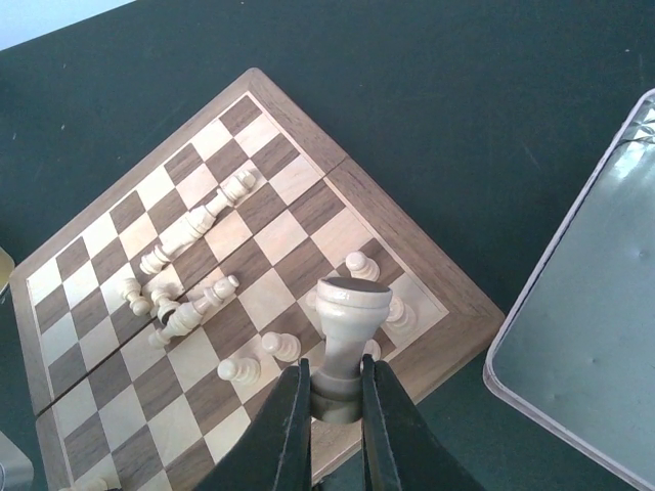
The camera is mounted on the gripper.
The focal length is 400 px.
<question>Tell me the distance from the camera to point 142,129. In centimeters, please. Answer in a sentence.</question>
<answer>Relative to the camera, point 142,129 sits at a depth of 40.4 centimetres.</answer>
<question>Which would the camera see as farther away: point 180,193 or point 380,405? Answer in a sentence.</question>
<answer>Measured from the camera, the farther of point 180,193 and point 380,405 is point 180,193.</answer>
<question>Checking: how far is point 200,278 from my camera right now? In centimeters, please. Answer in a sentence.</question>
<answer>The distance between the lens and point 200,278 is 27.7 centimetres.</answer>
<question>Say the depth of point 320,373. In centimeters, please. Answer in a sentence.</question>
<answer>The distance between the lens and point 320,373 is 9.0 centimetres.</answer>
